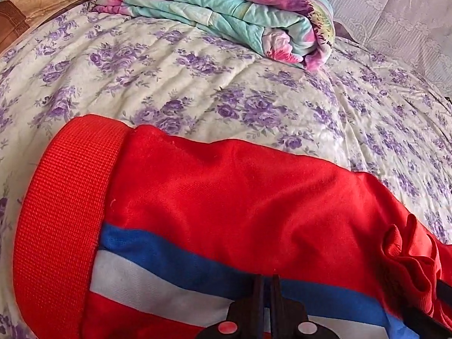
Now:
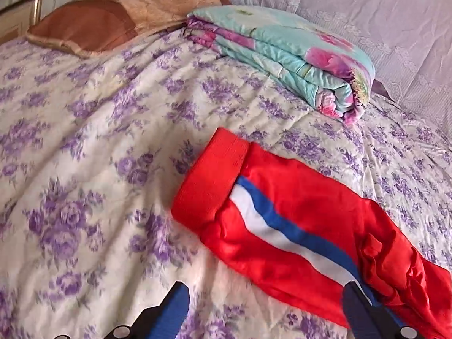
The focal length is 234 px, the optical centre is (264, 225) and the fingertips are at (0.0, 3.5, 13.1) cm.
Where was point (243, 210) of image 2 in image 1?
[124, 293]
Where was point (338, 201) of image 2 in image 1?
[319, 192]
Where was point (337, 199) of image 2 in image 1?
[317, 189]
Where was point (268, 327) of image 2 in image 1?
out of view
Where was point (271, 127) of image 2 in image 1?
[198, 89]
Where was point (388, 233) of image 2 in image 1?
[403, 218]
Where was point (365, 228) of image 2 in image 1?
[372, 219]
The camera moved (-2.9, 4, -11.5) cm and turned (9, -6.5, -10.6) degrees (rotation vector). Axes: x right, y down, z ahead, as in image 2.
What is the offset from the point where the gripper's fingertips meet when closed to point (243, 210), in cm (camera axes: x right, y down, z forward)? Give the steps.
In image 1: (124, 293)
Lens distortion: too large to triangulate
Depth ≈ 18.7 cm
Right of the camera = (x - centre x) × depth / focal length = (243 - 264) × 18.7 / 234 = -1.7 cm
Down from the camera = (y - centre y) × depth / focal length = (210 - 225) × 18.7 / 234 = -1.2 cm
Offset = (right, down, depth) - fingertips = (-1.7, -1.2, 18.7) - (0.0, 3.5, 13.1) = (-1.7, -4.7, 5.6) cm
Is that point where the fingertips would close? no
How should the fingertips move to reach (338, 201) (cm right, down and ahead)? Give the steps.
In image 1: (319, 192)
Lens distortion: small
With the camera's turn undone = (319, 192) rotated by (-9, 6.5, 10.6) degrees = (349, 242)
Parallax in y = 242 - 201 = 41 px
Pixels from centre = 242 - 225 = 17 px
Depth = (focal length × move down - pixels from centre × move ahead) / parallax = (234 × 4 - 17 × (-11.5)) / 41 = (936 - (-195.5)) / 41 = 1131.5 / 41 = 27.6 cm
Right of the camera ≈ 9.0 cm
Down from the camera ≈ -2.9 cm
Offset = (right, down, depth) - fingertips = (9.0, -2.9, 27.6) - (0.0, 3.5, 13.1) = (9.0, -6.4, 14.5) cm
Is that point where the fingertips would close? no
